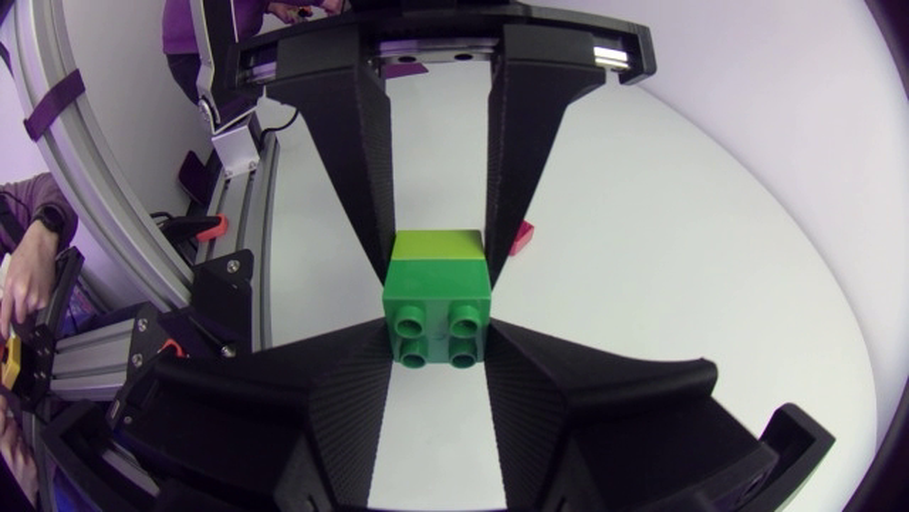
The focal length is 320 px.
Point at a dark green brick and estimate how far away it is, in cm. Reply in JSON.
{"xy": [438, 312], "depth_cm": 9.2}
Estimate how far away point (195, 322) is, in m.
0.17
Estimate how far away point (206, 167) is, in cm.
163.2
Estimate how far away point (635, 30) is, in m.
0.08
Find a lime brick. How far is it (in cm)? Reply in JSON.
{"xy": [439, 249], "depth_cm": 11.0}
